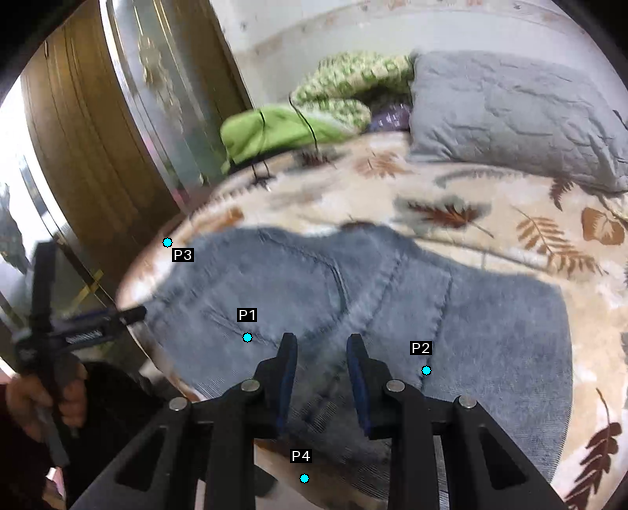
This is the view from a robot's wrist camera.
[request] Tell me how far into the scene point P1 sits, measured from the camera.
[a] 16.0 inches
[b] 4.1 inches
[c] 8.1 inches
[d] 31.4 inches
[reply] c
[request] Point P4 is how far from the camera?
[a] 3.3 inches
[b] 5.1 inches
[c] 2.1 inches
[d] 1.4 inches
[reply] b
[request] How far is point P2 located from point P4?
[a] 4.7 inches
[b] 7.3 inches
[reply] a
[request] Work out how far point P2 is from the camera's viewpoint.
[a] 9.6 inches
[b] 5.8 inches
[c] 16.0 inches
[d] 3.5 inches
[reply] b
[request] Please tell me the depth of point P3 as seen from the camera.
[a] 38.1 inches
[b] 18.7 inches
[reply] b
